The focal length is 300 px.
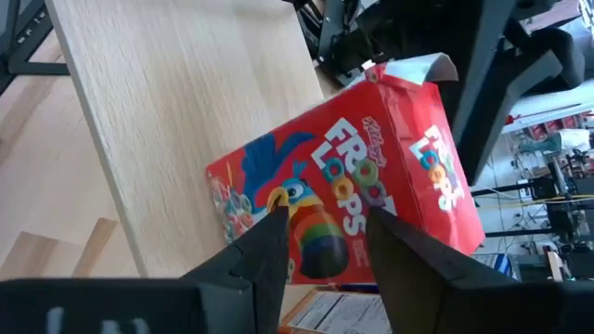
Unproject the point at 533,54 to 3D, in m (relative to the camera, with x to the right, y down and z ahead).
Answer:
(0.125, -0.063, 0.161)

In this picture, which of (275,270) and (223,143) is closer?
(275,270)

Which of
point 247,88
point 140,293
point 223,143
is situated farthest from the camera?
point 247,88

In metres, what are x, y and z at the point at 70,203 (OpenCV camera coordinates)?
(-0.191, 0.028, 0.246)

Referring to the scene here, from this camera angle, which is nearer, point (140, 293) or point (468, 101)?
point (140, 293)

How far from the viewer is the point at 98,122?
14.2 centimetres

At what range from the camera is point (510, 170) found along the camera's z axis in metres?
2.968

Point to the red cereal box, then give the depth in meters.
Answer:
(353,186), 0.108 meters

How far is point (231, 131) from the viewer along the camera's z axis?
0.201 meters

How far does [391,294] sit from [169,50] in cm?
17.7

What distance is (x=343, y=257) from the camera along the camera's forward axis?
113 millimetres

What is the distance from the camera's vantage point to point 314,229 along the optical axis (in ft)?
0.385

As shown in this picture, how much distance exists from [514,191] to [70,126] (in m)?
3.377

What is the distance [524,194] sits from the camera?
272.7 cm

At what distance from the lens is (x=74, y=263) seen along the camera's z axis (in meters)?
0.240

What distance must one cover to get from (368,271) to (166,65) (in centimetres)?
15.8

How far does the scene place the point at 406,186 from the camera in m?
0.098

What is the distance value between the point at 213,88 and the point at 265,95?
0.158 ft
